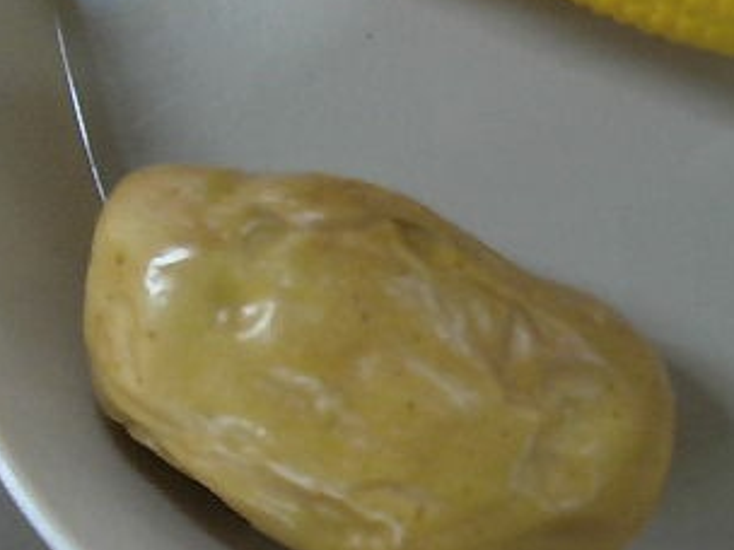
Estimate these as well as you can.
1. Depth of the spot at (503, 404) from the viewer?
Around 15.2 cm
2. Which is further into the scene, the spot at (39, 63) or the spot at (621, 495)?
The spot at (39, 63)
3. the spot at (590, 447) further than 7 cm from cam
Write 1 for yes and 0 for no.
1
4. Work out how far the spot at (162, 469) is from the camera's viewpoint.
Around 18.0 cm
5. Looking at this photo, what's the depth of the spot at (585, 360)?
Around 15.7 cm
